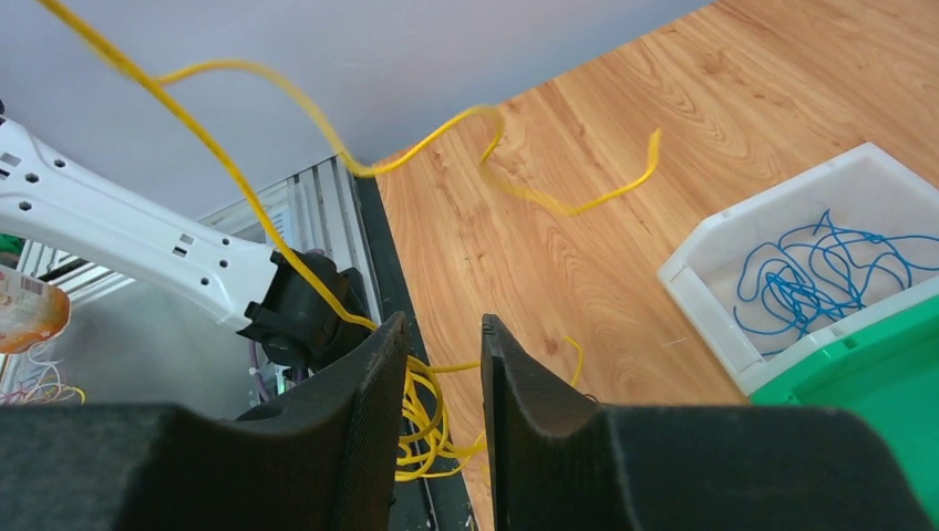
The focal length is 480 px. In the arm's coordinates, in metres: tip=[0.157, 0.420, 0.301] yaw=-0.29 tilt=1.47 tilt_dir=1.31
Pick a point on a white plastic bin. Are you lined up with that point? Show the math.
White plastic bin: at (881, 201)
Spot straight below the gripper: (558, 482)
Gap right in the image ≈ 0.275 m
Gap up in the image ≈ 0.176 m
Image right, in the arm's axes = (cos(yaw), sin(yaw)) = (cos(-0.29), sin(-0.29)) = (0.958, -0.286)
Image up, in the arm's axes = (-sin(yaw), cos(yaw)) = (0.286, 0.958)
Move = gap right × image right + gap up × image up = 0.275 × (0.958, -0.286) + 0.176 × (0.286, 0.958) = (0.314, 0.090) m
New position = tip + move = (0.157, 0.420) + (0.314, 0.090) = (0.471, 0.510) m
Distance to move = √(0.314² + 0.090²) = 0.327 m
Lined up (within 0.02 m)? 0.327 ≥ 0.02, so no
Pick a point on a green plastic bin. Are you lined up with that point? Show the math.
Green plastic bin: at (868, 375)
Spot straight below the gripper: (558, 482)
Gap right in the image ≈ 0.237 m
Gap up in the image ≈ 0.061 m
Image right, in the arm's axes = (cos(yaw), sin(yaw)) = (cos(-0.29), sin(-0.29)) = (0.958, -0.286)
Image up, in the arm's axes = (-sin(yaw), cos(yaw)) = (0.286, 0.958)
Move = gap right × image right + gap up × image up = 0.237 × (0.958, -0.286) + 0.061 × (0.286, 0.958) = (0.244, -0.009) m
New position = tip + move = (0.157, 0.420) + (0.244, -0.009) = (0.401, 0.411) m
Distance to move = √(0.244² + (-0.009)²) = 0.244 m
Lined up (within 0.02 m)? 0.244 ≥ 0.02, so no
